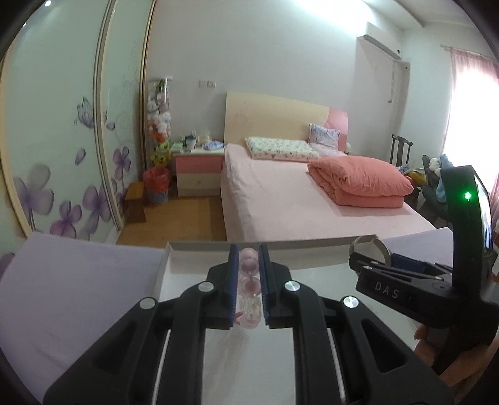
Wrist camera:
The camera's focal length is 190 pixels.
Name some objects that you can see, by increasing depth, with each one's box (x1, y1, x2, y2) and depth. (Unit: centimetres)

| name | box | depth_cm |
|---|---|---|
| white tray | [155, 236, 419, 405] | 13.0 |
| pink quilt | [308, 156, 413, 208] | 99.3 |
| bed | [221, 93, 434, 242] | 104.6 |
| wooden stool | [125, 182, 146, 223] | 133.4 |
| red trash bin | [143, 167, 170, 204] | 156.8 |
| floral pillow | [245, 137, 320, 162] | 163.7 |
| pink nightstand | [174, 149, 224, 197] | 173.8 |
| dark wooden chair | [390, 134, 413, 167] | 181.8 |
| floral pillow | [309, 124, 341, 150] | 192.6 |

